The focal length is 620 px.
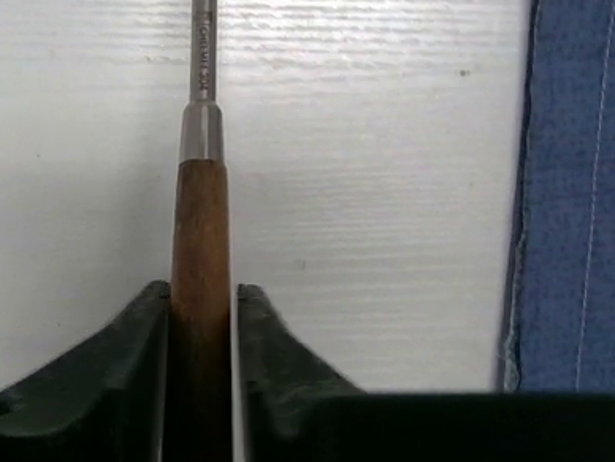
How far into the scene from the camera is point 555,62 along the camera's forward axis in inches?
7.43

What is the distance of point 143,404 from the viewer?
9.0cm

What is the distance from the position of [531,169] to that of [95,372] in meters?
0.149

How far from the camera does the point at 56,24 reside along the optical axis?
0.169 meters

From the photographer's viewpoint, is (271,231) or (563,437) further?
(271,231)

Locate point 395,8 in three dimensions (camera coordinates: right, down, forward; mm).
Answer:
(25, -64, 183)

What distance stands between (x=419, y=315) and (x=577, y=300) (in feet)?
0.158

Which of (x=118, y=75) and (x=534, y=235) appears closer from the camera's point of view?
(x=118, y=75)

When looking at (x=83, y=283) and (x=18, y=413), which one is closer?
(x=18, y=413)

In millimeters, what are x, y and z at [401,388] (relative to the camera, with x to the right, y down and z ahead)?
(30, 51, 206)

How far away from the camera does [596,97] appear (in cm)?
19.2

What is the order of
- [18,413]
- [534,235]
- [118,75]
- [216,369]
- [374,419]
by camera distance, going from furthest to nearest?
[534,235], [118,75], [216,369], [18,413], [374,419]

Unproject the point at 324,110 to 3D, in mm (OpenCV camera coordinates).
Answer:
(4, -35, 185)

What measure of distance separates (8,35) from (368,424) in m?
0.174

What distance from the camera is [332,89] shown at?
18.5 cm

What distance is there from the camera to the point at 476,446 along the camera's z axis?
34 millimetres

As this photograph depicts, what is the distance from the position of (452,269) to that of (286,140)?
0.066 metres

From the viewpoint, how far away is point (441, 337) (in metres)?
0.205

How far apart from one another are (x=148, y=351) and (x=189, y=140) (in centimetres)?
5.0

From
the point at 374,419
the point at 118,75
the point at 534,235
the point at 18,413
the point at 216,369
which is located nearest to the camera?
the point at 374,419

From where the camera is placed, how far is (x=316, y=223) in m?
0.192

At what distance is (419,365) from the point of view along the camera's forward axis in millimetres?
206

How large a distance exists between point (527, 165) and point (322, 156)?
0.061m
